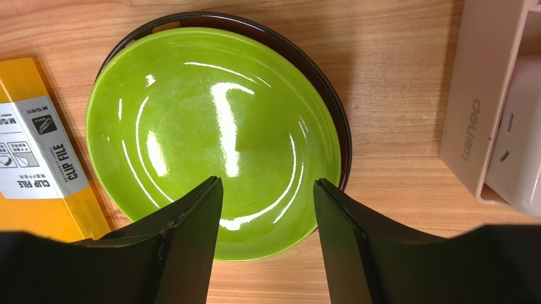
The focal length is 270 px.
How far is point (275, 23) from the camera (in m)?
0.14
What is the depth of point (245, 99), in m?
0.15
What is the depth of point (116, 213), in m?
0.22
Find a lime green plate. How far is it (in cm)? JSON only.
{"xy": [209, 139], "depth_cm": 16.9}
